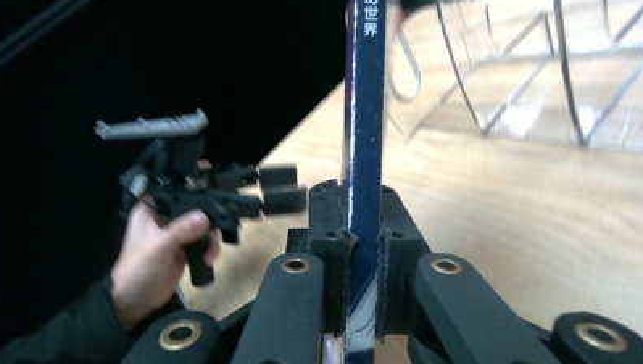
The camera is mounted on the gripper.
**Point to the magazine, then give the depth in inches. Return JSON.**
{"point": [365, 115], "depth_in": 3.2}

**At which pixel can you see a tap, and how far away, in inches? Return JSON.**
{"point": null, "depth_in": null}

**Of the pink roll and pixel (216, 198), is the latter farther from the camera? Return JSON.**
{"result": null}

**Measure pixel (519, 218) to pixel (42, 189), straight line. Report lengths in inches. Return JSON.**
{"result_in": 52.3}

